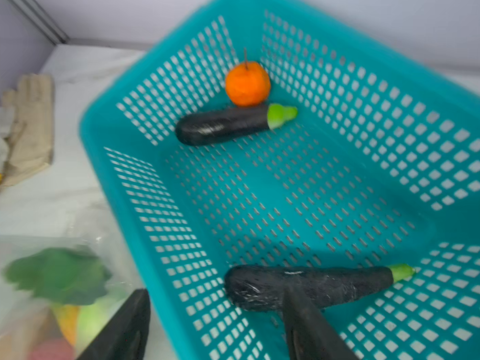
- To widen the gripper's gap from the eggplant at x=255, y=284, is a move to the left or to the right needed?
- left
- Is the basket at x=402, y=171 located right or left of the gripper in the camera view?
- right
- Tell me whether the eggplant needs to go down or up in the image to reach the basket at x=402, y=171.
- up
